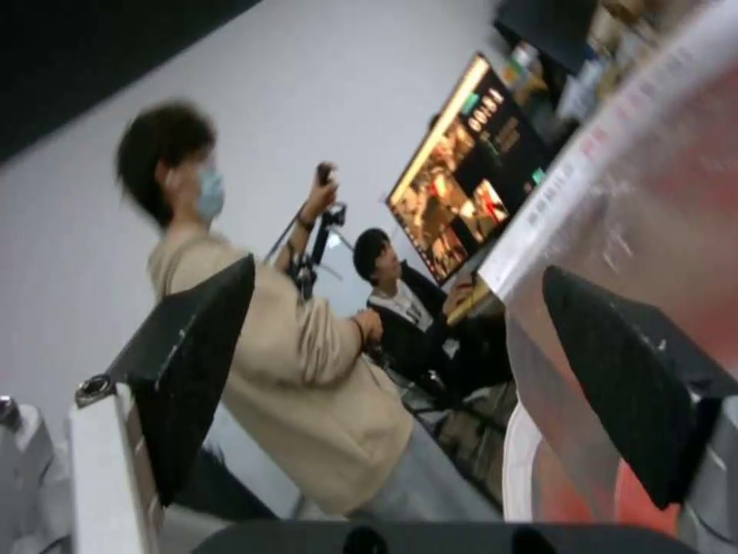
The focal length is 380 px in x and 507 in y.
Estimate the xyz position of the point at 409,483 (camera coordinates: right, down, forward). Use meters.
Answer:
(0.103, 0.399, 0.958)

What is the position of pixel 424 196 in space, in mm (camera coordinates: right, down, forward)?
(221, -239, 1499)

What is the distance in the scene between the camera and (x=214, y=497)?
138.0cm

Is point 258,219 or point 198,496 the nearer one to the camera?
point 198,496

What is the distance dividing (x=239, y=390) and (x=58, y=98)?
2.706 m

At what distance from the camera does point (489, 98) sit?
1.168 m

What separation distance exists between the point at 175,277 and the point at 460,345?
1.504 meters

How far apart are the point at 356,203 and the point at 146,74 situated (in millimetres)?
1852

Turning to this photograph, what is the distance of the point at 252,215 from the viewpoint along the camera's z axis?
2.910 meters

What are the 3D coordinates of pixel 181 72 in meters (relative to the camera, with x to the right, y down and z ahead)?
(-1.548, -1.258, 3.065)

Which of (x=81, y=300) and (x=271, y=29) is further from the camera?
(x=271, y=29)

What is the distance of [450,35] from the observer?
4443 mm

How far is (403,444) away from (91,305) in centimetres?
231.8

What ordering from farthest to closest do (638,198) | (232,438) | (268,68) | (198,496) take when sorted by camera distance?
(268,68) → (232,438) → (198,496) → (638,198)

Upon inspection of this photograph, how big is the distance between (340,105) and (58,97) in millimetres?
2152

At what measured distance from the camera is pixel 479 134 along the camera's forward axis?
1239mm

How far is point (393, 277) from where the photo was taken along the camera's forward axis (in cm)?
212.6

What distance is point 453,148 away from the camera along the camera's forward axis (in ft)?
4.331

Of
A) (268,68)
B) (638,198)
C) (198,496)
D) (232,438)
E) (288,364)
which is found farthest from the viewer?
(268,68)

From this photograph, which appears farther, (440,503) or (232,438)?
(232,438)

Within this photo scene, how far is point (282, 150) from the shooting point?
3.189m

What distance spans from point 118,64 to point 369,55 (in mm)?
2279

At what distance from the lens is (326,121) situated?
345.6 centimetres
